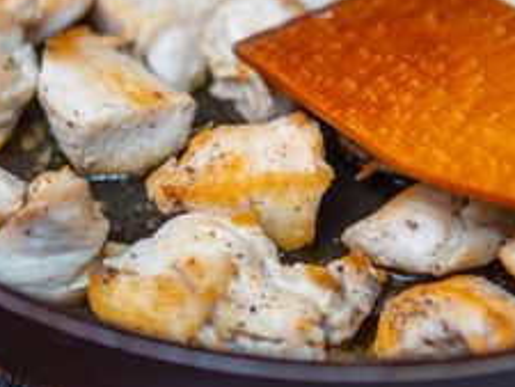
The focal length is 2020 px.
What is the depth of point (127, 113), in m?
0.569
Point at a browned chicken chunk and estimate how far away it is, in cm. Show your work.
Pixel: (232, 289)
Edge pixels: (92, 275), (371, 307)
Size in pixels = sqrt((371 - 92)^2 + (307 - 275)^2) = 281 px
Real size ≈ 7.1 cm
Distance from the camera = focal length * real size / size in pixels = 2020 * 7.1 / 281 = 51.0 cm
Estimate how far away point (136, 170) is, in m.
0.584
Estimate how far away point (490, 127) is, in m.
0.532
